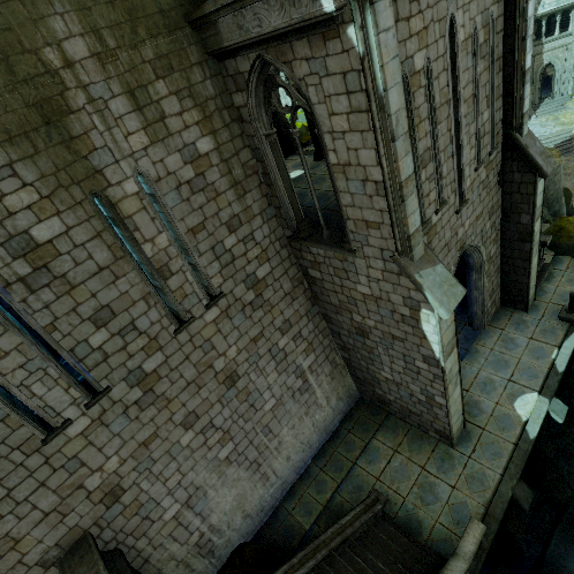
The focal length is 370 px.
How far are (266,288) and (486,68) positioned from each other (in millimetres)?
8284

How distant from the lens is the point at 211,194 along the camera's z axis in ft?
28.4

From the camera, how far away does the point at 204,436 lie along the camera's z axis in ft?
32.8

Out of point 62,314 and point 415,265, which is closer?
point 62,314

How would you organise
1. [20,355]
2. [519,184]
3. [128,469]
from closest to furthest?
[20,355] → [128,469] → [519,184]

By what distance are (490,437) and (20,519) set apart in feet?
40.3

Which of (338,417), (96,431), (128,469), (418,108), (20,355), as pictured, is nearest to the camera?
(20,355)

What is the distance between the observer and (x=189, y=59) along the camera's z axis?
7503mm

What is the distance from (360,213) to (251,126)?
10.8ft

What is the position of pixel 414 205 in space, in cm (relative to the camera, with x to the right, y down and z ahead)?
(263, -168, 743)

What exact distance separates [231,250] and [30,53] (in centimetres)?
523

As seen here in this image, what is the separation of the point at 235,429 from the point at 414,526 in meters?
5.72

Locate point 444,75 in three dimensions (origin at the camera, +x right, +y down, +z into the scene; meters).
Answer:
(3.54, -4.75, 7.95)

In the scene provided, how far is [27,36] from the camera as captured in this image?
5.78 meters

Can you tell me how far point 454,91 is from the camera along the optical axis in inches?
340

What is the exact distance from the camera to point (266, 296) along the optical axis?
10.5 m

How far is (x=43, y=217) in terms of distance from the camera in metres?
6.58

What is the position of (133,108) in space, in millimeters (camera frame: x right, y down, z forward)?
(-2935, -3422, 7064)

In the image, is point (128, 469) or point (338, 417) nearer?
point (128, 469)

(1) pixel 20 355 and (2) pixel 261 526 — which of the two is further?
(2) pixel 261 526

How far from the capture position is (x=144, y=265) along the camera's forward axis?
8.24 meters

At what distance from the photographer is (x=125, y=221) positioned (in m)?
7.51

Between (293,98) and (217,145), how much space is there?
6.86 ft
